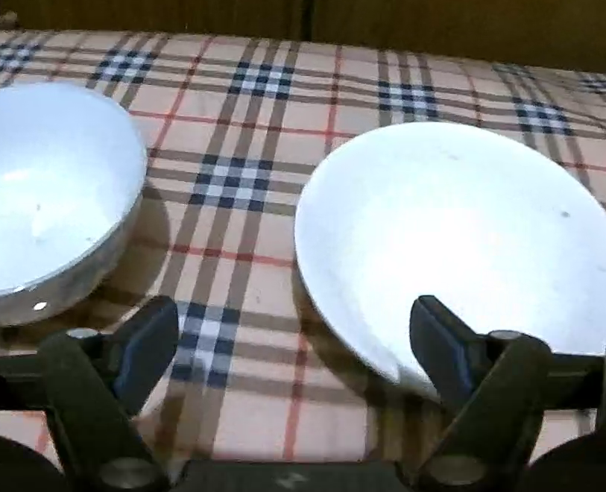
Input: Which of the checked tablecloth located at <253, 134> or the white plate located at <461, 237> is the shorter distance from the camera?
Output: white plate
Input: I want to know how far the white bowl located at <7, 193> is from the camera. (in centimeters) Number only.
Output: 25.0
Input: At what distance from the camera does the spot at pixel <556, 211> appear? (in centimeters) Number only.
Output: 25.6
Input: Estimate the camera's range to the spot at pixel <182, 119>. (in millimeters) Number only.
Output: 339
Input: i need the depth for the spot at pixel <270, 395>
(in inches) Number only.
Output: 9.2
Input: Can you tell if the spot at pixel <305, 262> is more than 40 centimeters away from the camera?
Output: No
